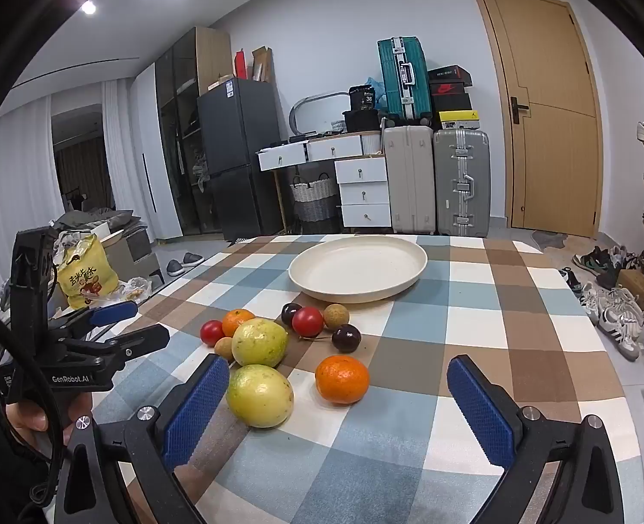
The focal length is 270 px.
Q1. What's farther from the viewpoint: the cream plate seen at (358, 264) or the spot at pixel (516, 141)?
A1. spot at pixel (516, 141)

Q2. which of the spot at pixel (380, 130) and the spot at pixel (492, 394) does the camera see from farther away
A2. spot at pixel (380, 130)

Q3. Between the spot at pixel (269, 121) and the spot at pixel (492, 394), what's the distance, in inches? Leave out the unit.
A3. 118.4

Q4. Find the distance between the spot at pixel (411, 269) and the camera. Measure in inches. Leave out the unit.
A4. 16.1

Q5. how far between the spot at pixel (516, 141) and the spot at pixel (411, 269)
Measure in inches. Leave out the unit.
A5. 92.2

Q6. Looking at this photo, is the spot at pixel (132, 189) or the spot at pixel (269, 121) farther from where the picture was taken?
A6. spot at pixel (132, 189)

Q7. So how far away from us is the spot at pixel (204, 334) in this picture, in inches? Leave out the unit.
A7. 12.2

